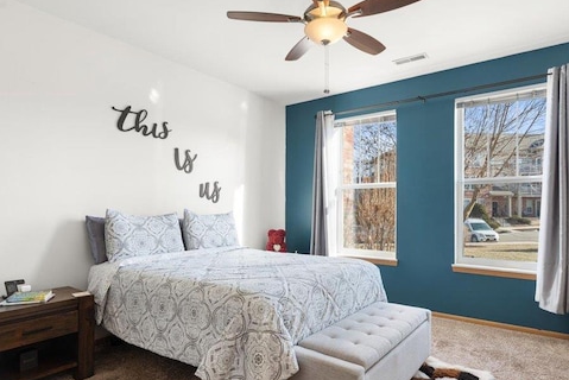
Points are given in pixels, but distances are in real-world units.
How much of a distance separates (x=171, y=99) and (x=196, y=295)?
7.87 ft

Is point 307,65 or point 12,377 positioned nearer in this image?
point 12,377

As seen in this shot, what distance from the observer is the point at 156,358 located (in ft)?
8.92

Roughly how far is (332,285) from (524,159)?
8.27ft

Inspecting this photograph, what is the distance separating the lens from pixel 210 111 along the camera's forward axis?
4145mm

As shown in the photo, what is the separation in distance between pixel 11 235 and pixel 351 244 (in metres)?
3.49

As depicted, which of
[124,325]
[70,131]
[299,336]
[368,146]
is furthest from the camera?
[368,146]

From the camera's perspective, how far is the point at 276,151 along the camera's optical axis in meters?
5.01

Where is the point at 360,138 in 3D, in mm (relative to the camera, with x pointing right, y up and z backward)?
(1018, 670, -4514)

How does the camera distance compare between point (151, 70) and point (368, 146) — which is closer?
point (151, 70)

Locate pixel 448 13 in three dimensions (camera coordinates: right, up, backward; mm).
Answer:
(1287, 1367, -2686)

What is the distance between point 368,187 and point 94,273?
3.13m

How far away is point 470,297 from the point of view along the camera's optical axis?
11.1ft

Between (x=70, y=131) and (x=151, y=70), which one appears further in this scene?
(x=151, y=70)

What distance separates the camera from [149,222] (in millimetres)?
3117

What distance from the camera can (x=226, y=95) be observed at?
4340 mm

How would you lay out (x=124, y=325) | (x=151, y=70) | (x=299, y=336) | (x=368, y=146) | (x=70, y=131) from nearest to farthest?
(x=299, y=336), (x=124, y=325), (x=70, y=131), (x=151, y=70), (x=368, y=146)

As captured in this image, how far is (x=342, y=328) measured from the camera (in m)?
2.04

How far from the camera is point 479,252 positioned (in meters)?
3.47

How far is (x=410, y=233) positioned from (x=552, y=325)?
5.13ft

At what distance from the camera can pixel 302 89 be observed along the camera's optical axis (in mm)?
4520

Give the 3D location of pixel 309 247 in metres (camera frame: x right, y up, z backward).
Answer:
(0.36, -0.82, -4.74)

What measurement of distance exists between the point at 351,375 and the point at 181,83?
133 inches
